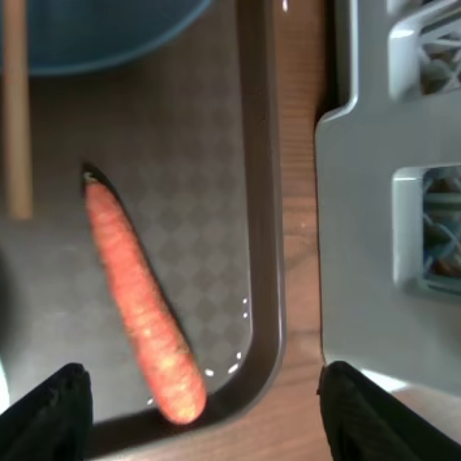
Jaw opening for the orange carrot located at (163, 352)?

2.1 cm

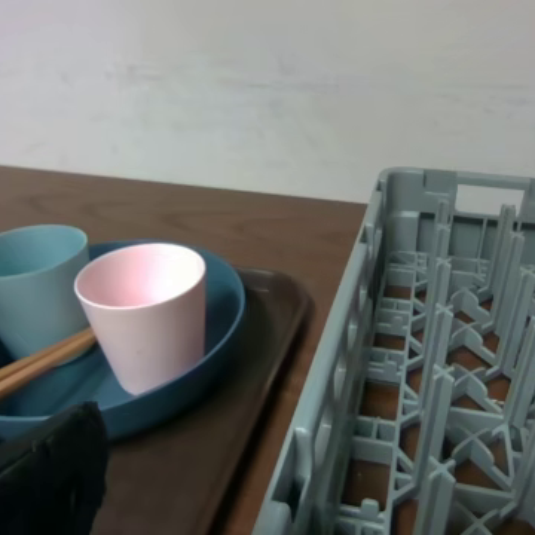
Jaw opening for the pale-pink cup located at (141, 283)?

6.9 cm

